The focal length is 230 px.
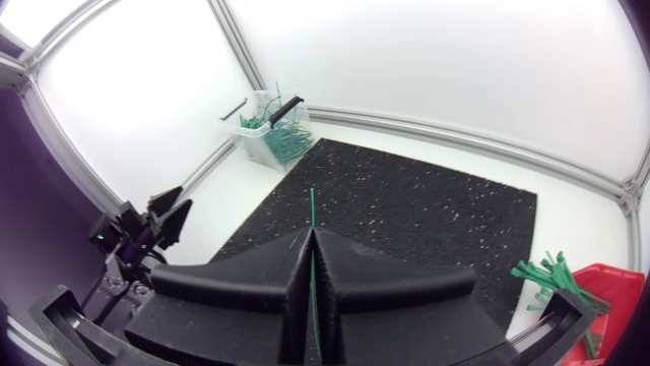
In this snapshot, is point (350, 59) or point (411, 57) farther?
point (350, 59)

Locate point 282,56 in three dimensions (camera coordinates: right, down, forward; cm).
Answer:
(-11.1, -39.0, 70.9)

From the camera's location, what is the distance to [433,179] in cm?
44.7

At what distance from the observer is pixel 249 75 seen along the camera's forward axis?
2.752 ft

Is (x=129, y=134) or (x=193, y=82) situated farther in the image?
(x=193, y=82)

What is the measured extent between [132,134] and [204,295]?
818 mm

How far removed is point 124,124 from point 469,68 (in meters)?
0.973

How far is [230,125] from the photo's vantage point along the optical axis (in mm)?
594

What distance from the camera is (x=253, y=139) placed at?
1.900ft

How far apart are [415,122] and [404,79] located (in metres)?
0.118

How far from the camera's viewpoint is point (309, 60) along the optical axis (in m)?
0.658

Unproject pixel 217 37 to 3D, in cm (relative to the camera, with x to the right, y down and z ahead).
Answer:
(-36.7, -50.6, 70.7)

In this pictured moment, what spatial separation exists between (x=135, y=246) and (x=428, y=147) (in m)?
0.690

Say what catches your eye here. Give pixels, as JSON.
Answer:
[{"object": "tie", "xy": [312, 208]}]

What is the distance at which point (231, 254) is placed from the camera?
0.490 m

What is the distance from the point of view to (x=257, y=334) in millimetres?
32

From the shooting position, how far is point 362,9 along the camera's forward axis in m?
0.431

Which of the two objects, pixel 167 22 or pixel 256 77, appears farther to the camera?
pixel 256 77
